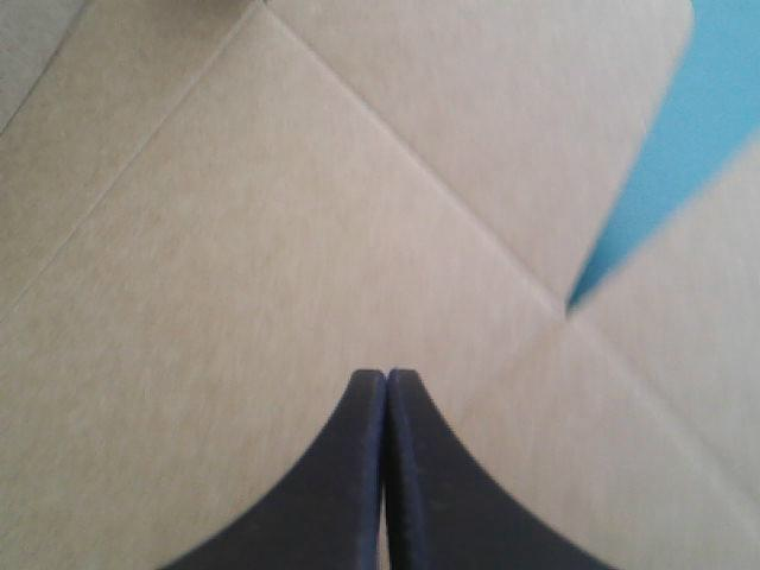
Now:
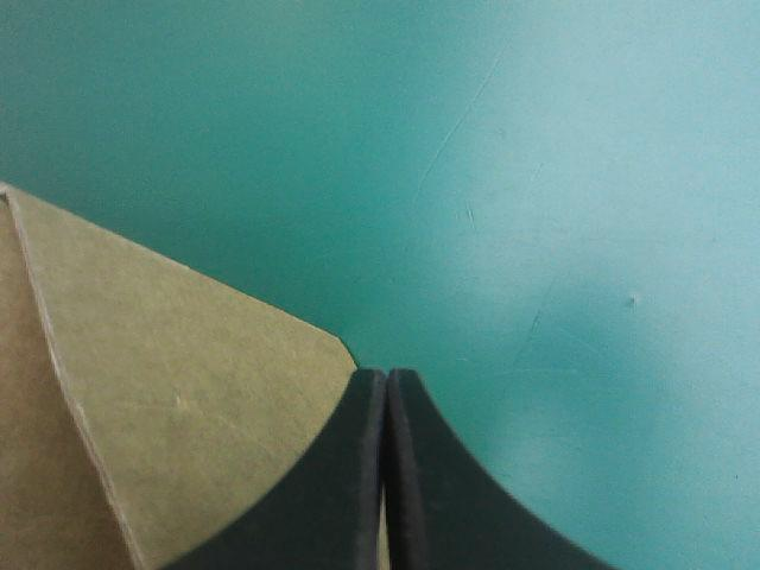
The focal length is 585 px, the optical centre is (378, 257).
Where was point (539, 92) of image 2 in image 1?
out of view
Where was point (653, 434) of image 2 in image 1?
[568, 121]
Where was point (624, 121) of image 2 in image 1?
out of view
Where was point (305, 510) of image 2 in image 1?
on the gripper
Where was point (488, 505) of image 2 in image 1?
on the gripper
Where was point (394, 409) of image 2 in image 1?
on the gripper
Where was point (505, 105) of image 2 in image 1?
out of view
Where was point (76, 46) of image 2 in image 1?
out of view
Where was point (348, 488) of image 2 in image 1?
on the gripper
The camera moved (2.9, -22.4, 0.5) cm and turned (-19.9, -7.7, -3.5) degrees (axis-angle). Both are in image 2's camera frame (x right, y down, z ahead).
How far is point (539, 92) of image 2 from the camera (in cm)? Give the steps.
Same point in image 1: out of view, so can't triangulate
Depth by eye ≈ 25.9 cm
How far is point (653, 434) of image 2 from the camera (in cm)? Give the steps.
Same point in image 1: (568, 121)
Lens distortion: small
Corrected for the turn = (568, 121) rotated by (19.9, 7.7, 3.5) degrees = (717, -122)
Disparity in y = -122 - 434 = -556 px
Pixels from centre = -122 - 257 = -379 px
Depth = (focal length × move down - pixels from centre × move ahead) / disparity = (585 × (-22.4) - (-379) × 0.5) / (-556) = (-13104 - (-189.5)) / (-556) = -12914.5 / (-556) = 23.2 cm
